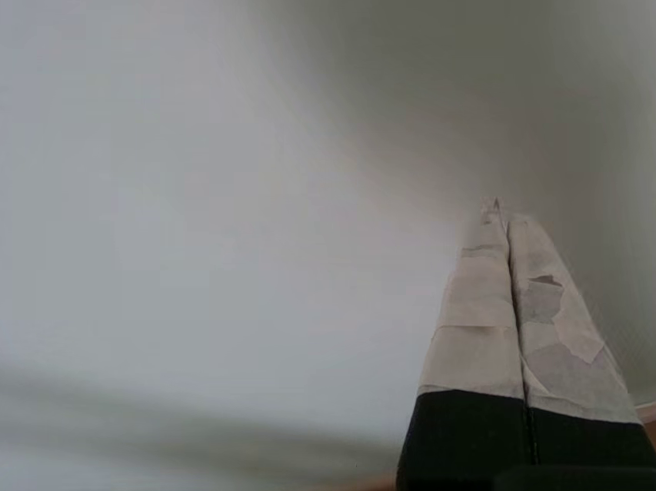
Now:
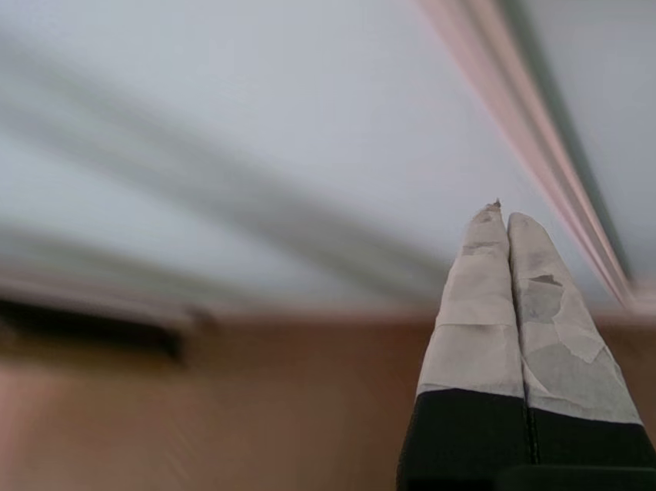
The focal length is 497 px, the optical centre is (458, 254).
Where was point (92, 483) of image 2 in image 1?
out of view
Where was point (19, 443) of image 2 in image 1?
out of view
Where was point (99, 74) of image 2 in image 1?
[17, 358]
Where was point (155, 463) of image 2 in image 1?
out of view
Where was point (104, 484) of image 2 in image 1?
out of view
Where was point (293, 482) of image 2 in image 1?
out of view
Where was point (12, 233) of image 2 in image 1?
out of view
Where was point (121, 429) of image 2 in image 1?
out of view
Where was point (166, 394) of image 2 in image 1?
out of view
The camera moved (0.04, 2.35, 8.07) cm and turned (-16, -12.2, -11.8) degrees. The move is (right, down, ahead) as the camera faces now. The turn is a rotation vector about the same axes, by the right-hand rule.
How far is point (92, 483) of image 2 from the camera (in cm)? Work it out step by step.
Same point in image 1: out of view, so can't triangulate
Depth by eye ≈ 114.9 cm
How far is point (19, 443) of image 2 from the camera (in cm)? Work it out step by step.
Same point in image 1: out of view, so can't triangulate
Depth by eye ≈ 130.9 cm
